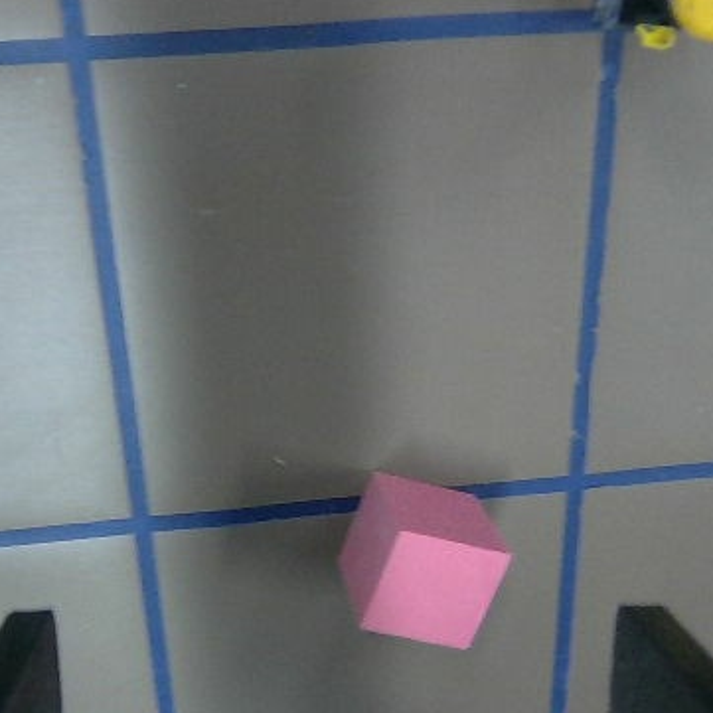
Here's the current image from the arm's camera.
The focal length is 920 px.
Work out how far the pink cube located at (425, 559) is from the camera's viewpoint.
~0.443 m
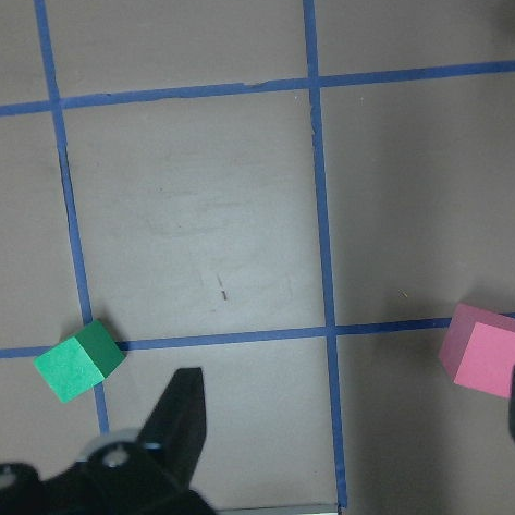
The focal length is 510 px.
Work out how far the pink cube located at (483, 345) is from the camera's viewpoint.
~0.440 m
